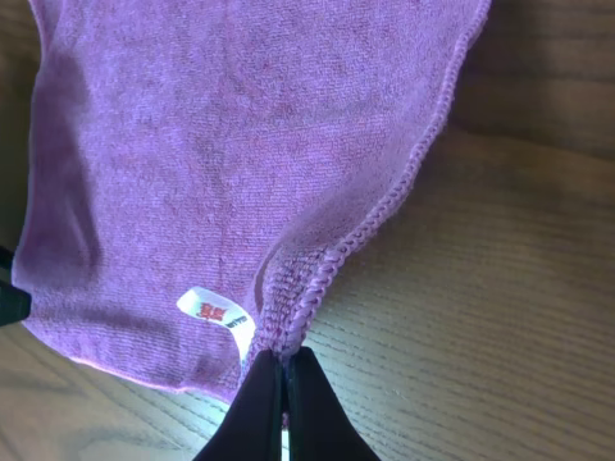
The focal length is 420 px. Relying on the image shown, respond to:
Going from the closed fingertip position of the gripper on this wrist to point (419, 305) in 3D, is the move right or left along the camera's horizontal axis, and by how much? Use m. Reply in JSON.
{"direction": "right", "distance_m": 0.057}

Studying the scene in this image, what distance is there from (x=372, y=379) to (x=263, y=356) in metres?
0.125

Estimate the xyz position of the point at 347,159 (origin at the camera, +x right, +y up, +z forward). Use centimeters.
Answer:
(1.9, 3.3, 19.7)

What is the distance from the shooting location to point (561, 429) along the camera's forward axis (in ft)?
0.563

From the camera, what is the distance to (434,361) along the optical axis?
18.8 centimetres

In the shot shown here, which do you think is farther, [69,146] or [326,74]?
[69,146]

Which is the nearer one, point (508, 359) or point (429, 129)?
point (429, 129)

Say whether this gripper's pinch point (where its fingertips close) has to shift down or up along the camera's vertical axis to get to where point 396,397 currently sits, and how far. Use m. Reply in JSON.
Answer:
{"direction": "down", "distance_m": 0.042}

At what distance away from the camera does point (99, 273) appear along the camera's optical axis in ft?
0.801

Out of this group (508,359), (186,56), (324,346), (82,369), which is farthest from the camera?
(82,369)

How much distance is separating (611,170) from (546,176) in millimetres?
22

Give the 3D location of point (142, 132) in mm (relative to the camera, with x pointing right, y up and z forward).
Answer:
(-97, 58, 237)

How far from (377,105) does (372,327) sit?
0.338 feet

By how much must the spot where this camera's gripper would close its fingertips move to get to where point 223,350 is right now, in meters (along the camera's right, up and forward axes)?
(-0.038, -0.029, 0.123)

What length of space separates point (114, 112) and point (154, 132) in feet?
0.118

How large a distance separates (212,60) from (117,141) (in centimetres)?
7.6

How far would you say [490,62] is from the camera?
183 mm

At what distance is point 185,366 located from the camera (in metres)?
0.220

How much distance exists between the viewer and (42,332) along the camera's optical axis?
235 millimetres

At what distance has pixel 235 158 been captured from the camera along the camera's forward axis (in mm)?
217

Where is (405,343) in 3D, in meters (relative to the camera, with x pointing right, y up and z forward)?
(0.044, -0.051, 0.192)

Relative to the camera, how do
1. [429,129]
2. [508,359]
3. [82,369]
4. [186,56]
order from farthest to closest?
[82,369]
[186,56]
[508,359]
[429,129]

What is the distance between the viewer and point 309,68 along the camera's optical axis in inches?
8.16

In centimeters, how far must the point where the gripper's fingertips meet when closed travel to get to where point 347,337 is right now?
11.0

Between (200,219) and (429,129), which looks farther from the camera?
(200,219)

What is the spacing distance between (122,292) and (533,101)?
229 mm

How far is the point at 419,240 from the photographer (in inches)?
7.52
